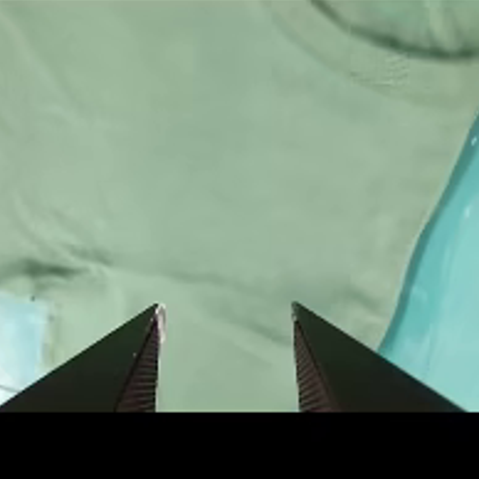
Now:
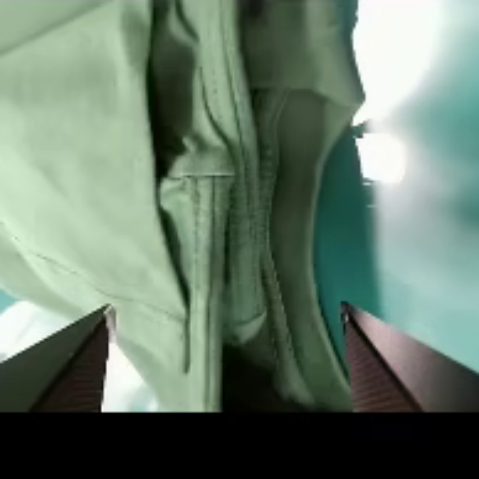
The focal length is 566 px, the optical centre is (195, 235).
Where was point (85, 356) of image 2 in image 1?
on the gripper
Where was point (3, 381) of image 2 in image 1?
on the gripper
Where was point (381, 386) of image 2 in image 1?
on the gripper
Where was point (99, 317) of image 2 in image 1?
on the gripper
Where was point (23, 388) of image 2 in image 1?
on the gripper
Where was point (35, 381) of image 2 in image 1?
on the gripper
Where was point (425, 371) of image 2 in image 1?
on the gripper
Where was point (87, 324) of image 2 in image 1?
on the gripper
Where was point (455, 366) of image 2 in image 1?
on the gripper
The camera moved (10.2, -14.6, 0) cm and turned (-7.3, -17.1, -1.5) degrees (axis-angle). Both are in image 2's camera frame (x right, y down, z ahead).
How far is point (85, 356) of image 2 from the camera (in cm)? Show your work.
In image 1: it moves with the camera, so can't triangulate
Depth by eye ≈ 14.3 cm
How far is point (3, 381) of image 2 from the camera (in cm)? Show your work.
In image 1: it moves with the camera, so can't triangulate
Depth by eye ≈ 11.6 cm
